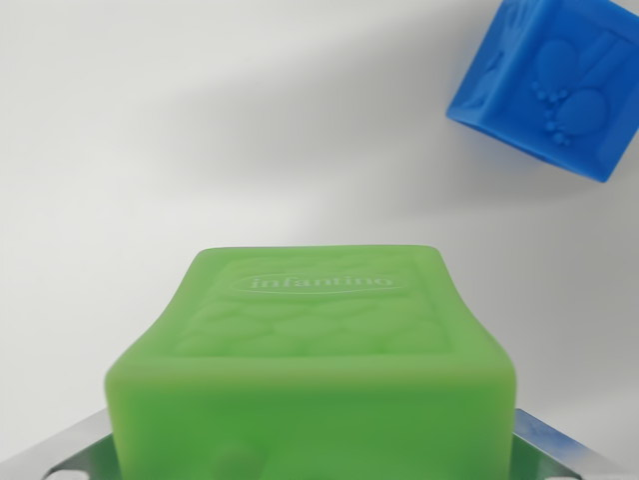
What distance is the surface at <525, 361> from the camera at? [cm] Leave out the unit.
26.5
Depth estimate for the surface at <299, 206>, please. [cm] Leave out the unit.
24.3
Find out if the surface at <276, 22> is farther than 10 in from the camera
No
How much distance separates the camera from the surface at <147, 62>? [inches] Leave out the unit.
8.9
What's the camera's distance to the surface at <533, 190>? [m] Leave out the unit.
0.240
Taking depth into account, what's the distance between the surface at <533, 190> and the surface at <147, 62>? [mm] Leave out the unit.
186
